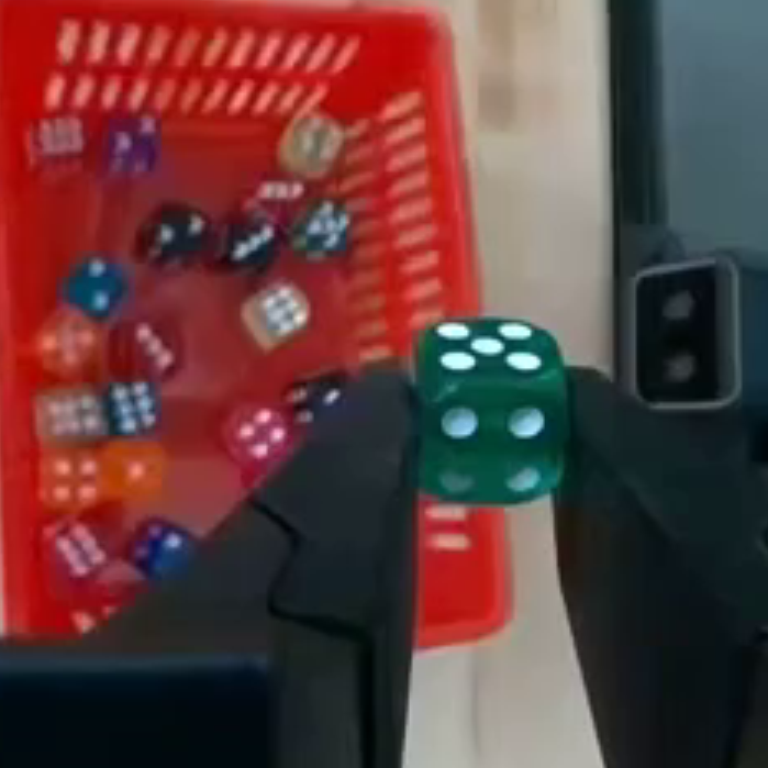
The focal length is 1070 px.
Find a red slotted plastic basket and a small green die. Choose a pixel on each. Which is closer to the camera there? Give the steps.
Red slotted plastic basket: at (222, 60), depth ≈ 27.3 cm
Small green die: at (492, 397), depth ≈ 9.9 cm
Compare the depths: 9.9 < 27.3
Closer: small green die
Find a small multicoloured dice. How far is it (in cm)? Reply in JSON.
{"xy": [97, 285], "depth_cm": 26.8}
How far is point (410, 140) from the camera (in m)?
0.283
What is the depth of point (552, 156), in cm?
35.2
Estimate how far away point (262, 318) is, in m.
0.287
